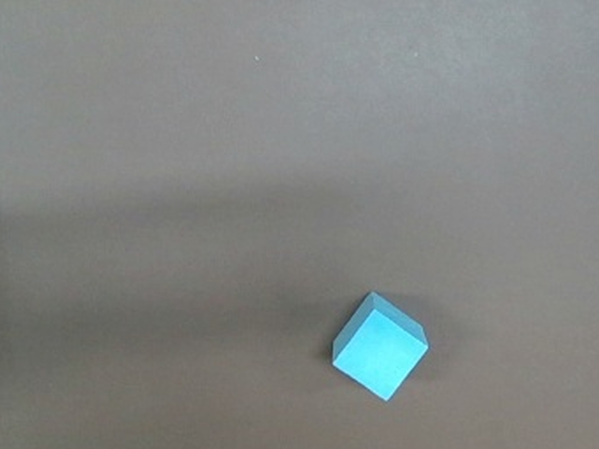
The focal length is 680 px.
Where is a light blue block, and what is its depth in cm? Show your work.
Location: (381, 344)
Edge pixels: (355, 379), (403, 314)
Apparent size = √((403 - 355)² + (379 - 314)²) = 81 px
Real size ≈ 6.9 cm
Distance = focal length × real size / apparent size = 680 × 6.9 / 81 = 57.9 cm
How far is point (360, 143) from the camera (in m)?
0.602
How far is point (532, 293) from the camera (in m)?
0.634
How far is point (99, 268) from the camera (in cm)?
61.0
